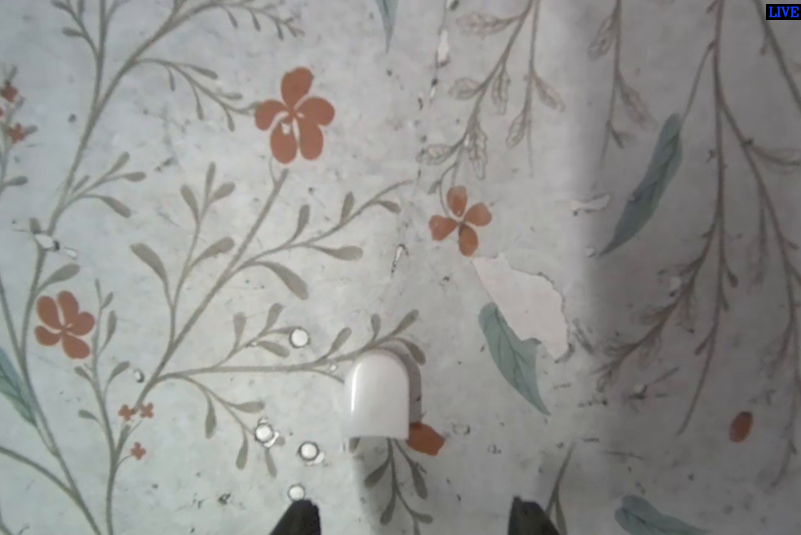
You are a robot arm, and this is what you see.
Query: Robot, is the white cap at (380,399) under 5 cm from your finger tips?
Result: Yes
